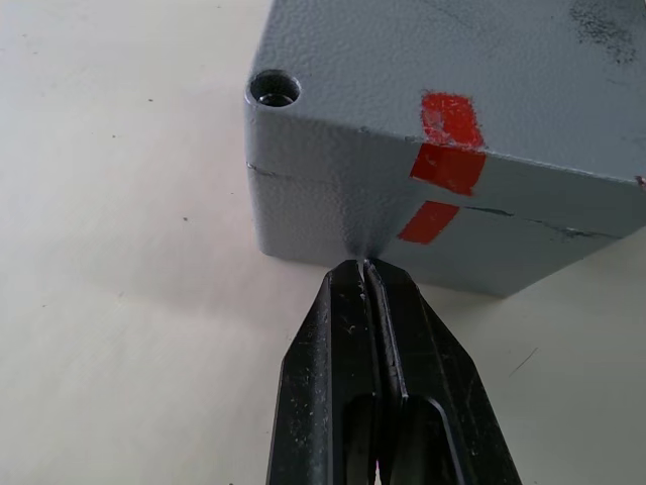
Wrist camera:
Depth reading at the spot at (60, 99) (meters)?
around 0.125 m
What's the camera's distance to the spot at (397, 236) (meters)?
around 0.084 m
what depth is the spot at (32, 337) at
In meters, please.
around 0.096 m
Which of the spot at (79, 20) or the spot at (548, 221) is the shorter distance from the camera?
the spot at (548, 221)
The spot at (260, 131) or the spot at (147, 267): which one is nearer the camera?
the spot at (260, 131)
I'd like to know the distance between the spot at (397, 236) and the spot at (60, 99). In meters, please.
around 0.117 m
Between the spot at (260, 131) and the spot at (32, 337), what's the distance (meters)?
around 0.081 m
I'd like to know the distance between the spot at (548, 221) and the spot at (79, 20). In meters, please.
around 0.165 m
